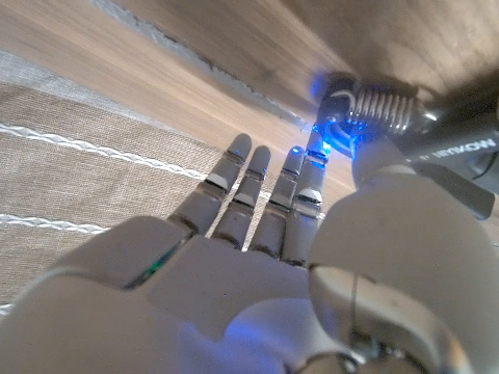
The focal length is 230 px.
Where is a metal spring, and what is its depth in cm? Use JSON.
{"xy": [382, 108], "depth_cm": 10.3}
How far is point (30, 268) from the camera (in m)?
0.303
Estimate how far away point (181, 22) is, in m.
0.113
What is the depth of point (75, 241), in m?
0.321
